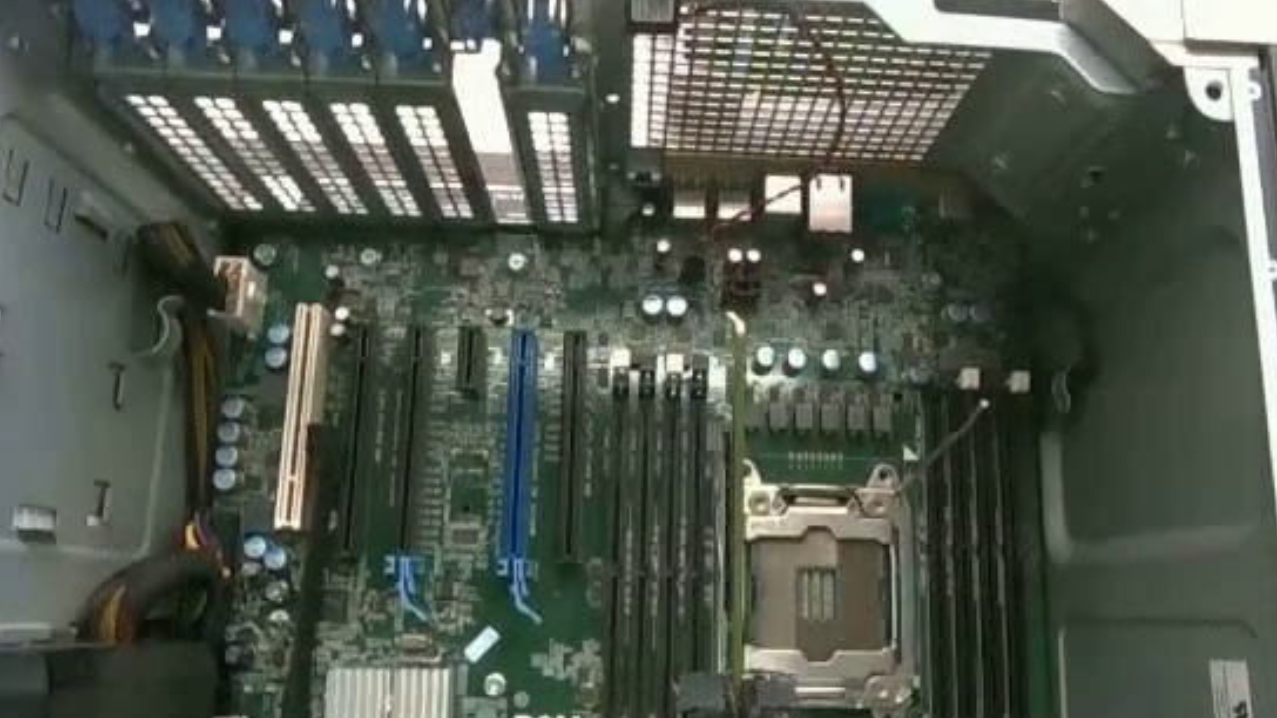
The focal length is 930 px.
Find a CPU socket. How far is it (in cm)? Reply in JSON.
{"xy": [832, 622], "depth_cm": 35.5}
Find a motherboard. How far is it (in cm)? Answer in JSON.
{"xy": [639, 458], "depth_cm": 36.3}
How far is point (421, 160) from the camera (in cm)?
32.0
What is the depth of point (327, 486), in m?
0.346
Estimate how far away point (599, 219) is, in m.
0.371
